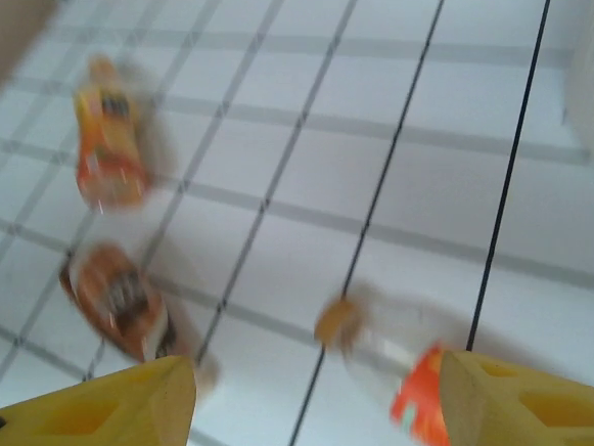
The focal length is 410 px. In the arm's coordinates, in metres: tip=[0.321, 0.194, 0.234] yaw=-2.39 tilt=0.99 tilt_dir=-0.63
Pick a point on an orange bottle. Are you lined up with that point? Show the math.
Orange bottle: at (112, 176)
Spot straight below the gripper: (393, 418)
Gap right in the image ≈ -0.239 m
Gap up in the image ≈ 0.213 m
Image right, in the arm's axes = (cos(yaw), sin(yaw)) = (cos(-2.39), sin(-2.39)) = (-0.731, -0.683)
Image up, in the arm's axes = (-sin(yaw), cos(yaw)) = (0.683, -0.731)
Move = gap right · image right + gap up · image up = -0.239 · (-0.731, -0.683) + 0.213 · (0.683, -0.731) = (0.320, 0.008) m
Goal = tip + move = (0.321, 0.194) + (0.320, 0.008) = (0.641, 0.202) m
Distance to move = √(0.320² + 0.008²) = 0.320 m
Lined up (within 0.02 m)? 0.320 ≥ 0.02, so no
